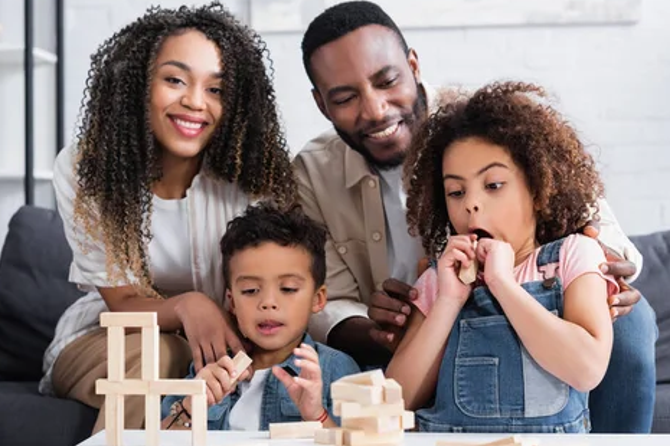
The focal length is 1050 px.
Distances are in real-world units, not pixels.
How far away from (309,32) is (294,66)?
1.20m

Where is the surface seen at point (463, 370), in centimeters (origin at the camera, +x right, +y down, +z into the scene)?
(19, 22, 155)

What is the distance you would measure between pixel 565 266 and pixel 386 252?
0.60 m

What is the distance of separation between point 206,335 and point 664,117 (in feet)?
6.27

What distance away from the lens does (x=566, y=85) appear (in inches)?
125

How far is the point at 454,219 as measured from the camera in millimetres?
1666

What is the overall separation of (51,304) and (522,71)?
5.15 ft

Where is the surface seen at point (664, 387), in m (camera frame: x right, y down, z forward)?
(0.70, 0.35, 2.23)

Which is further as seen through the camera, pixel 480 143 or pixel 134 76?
pixel 134 76

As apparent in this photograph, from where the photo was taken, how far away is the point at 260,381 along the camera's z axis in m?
1.70

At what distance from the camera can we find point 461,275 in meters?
1.57

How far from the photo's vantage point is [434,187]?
1.81 m

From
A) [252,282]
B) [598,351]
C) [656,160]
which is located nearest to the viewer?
[598,351]

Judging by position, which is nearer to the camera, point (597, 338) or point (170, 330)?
point (597, 338)

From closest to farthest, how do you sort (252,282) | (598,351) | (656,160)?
(598,351)
(252,282)
(656,160)

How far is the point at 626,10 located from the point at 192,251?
5.67 ft

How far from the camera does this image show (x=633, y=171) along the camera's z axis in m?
3.15

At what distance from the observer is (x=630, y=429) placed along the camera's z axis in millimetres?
1707

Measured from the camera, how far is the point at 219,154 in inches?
79.6

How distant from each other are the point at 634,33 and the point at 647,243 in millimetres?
906

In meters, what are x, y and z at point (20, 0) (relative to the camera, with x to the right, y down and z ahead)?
(-1.05, -0.75, 3.51)

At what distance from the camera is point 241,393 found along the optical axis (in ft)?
5.61

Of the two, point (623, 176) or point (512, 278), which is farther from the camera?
point (623, 176)
